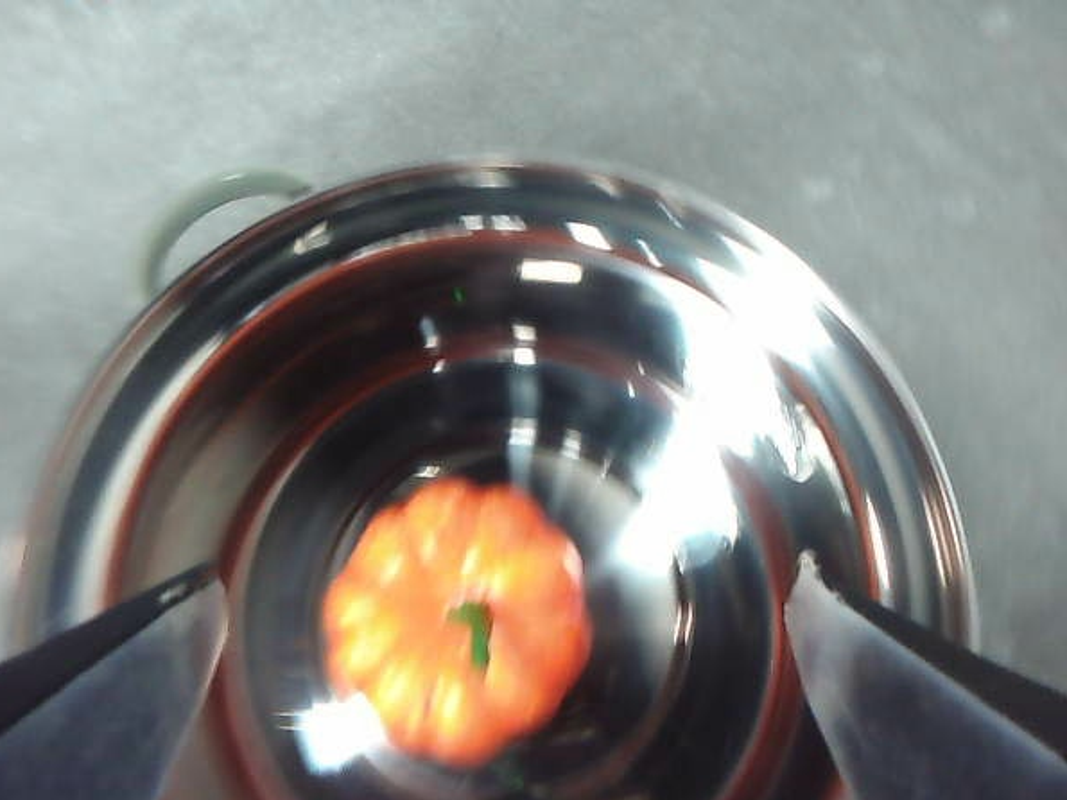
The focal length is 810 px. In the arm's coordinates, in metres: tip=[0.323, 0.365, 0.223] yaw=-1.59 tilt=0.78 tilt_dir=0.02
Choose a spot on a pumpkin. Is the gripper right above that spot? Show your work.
Pumpkin: pixel (456, 617)
Spot straight below the gripper: (519, 660)
Gap right in the image ≈ -0.018 m
Gap up in the image ≈ 0.012 m
Image right, in the arm's axes = (cos(yaw), sin(yaw)) = (cos(-1.59), sin(-1.59)) = (-0.019, -1.000)
Image up, in the arm's axes = (-sin(yaw), cos(yaw)) = (1.000, -0.019)
Move = gap right × image right + gap up × image up = -0.018 × (-0.019, -1.000) + 0.012 × (1.000, -0.019) = (0.012, 0.018) m
New position = tip + move = (0.323, 0.365) + (0.012, 0.018) = (0.335, 0.383) m
Length of the move = √(0.012² + 0.018²) = 0.022 m
Lined up (within 0.02 m)? 0.022 ≥ 0.02, so no
